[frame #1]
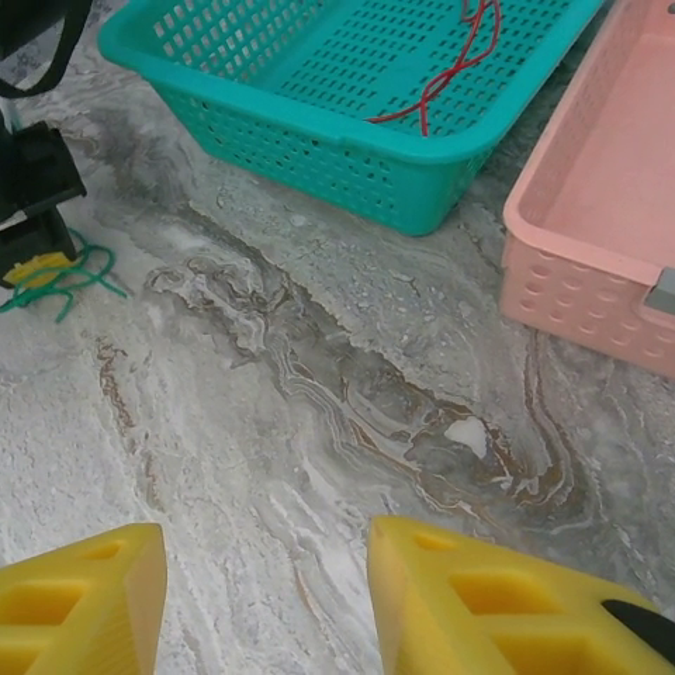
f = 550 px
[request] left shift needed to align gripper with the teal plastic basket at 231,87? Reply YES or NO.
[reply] YES
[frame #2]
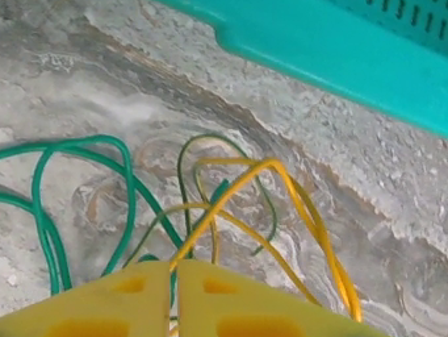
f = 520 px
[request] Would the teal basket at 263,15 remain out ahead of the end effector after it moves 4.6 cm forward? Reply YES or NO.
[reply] NO
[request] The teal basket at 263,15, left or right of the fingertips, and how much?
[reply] Right by 1.6 cm
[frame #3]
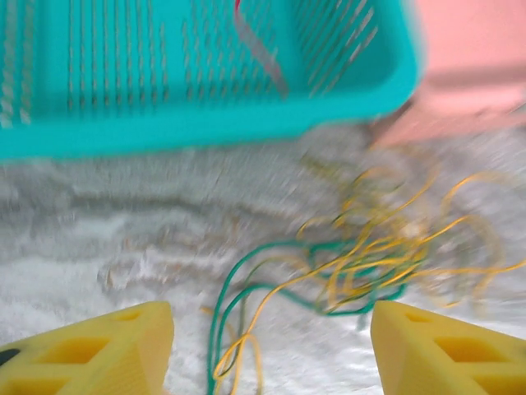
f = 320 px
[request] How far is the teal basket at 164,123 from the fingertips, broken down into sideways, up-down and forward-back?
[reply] Left by 4.5 cm / up by 4.2 cm / forward by 6.5 cm
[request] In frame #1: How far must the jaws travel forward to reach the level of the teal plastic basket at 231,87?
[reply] ~24.7 cm
